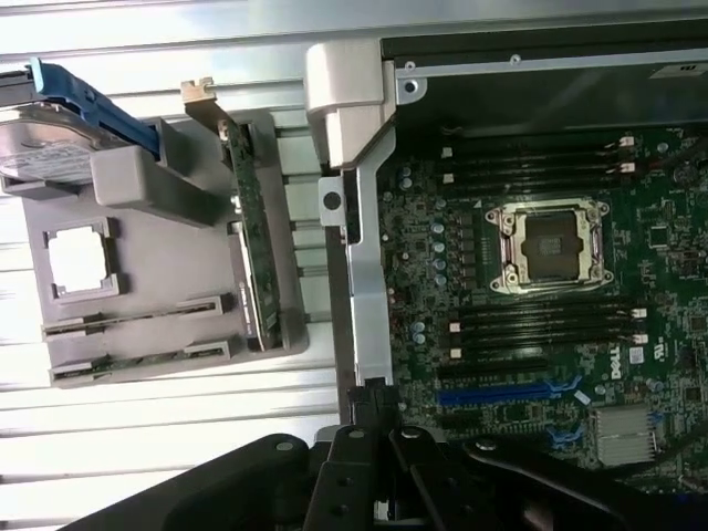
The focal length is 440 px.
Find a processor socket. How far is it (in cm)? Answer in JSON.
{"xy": [549, 238], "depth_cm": 35.5}
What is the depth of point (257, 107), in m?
0.368
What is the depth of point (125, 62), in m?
0.369
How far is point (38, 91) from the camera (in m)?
0.205
